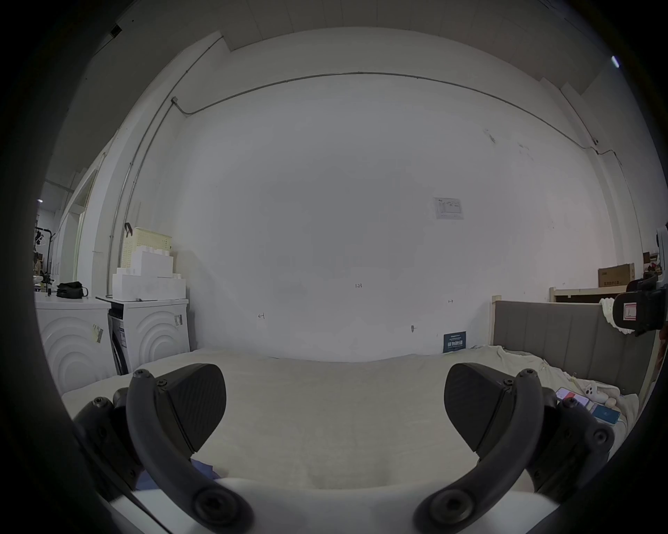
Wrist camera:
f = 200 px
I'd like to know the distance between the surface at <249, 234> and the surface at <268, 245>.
about 0.18 metres
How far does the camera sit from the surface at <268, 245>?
about 1.29 metres
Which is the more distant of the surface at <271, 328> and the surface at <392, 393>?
the surface at <271, 328>
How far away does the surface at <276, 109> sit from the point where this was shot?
about 1.43 metres
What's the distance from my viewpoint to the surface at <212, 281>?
about 1.30 metres
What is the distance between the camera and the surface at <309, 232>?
about 1.27 metres
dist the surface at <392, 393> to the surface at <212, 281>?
about 1.38 metres
